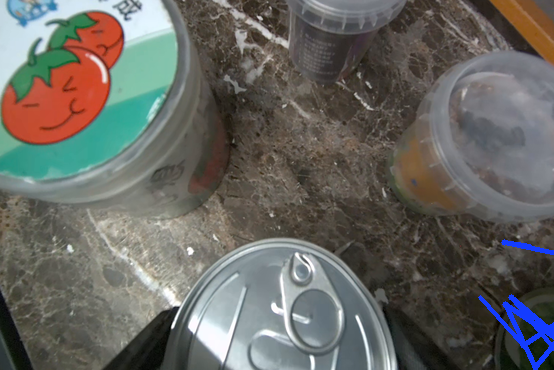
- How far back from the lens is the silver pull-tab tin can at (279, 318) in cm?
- 7.7 centimetres.
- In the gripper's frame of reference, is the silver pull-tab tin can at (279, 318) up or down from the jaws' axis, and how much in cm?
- Up: 1.7 centimetres.
